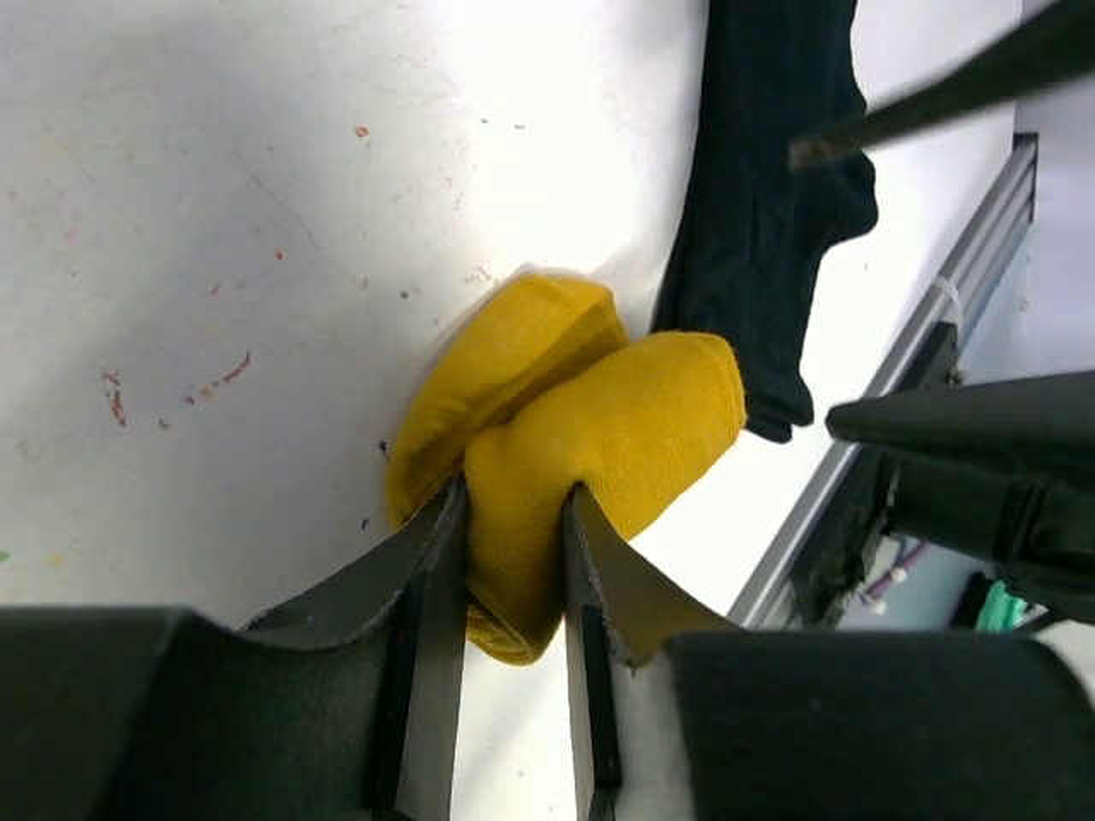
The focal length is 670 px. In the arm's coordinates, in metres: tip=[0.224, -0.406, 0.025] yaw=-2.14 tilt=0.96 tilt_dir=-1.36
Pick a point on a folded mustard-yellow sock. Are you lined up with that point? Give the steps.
Folded mustard-yellow sock: at (616, 428)
Spot straight below the gripper: (469, 474)
Offset right in the image: about 0.014 m
Offset up in the image: about 0.016 m
Image right, in the arm's axes = (cos(yaw), sin(yaw)) = (cos(-2.14), sin(-2.14)) = (-0.539, -0.842)
Image up, in the arm's axes = (-sin(yaw), cos(yaw)) = (0.842, -0.539)
Move = offset right * image right + offset up * image up = 0.014 * (-0.539, -0.842) + 0.016 * (0.842, -0.539) = (0.006, -0.020) m
Goal = tip + move = (0.224, -0.406) + (0.006, -0.020) = (0.230, -0.426) m
Length of the move = sqrt(0.006^2 + (-0.020)^2) = 0.021 m
Lined up (within 0.02 m)? 0.021 >= 0.02, so no
